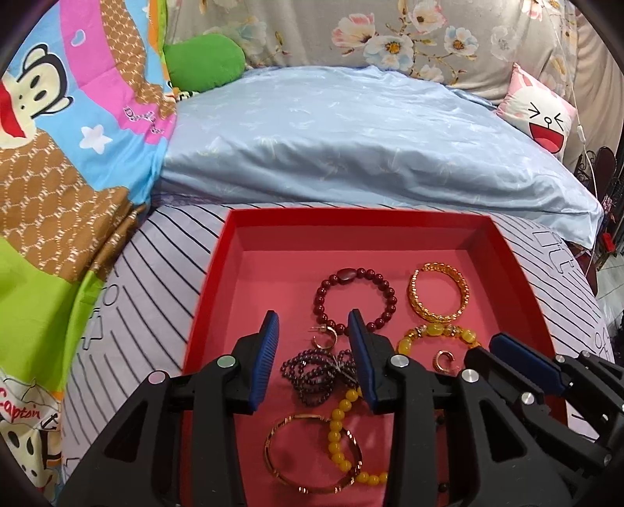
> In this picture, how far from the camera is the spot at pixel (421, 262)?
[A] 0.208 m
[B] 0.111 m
[A]
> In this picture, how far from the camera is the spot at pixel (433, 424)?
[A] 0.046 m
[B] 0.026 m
[A]
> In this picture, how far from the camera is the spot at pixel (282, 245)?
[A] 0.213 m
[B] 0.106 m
[A]
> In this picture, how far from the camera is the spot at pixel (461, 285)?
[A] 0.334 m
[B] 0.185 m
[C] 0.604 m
[B]
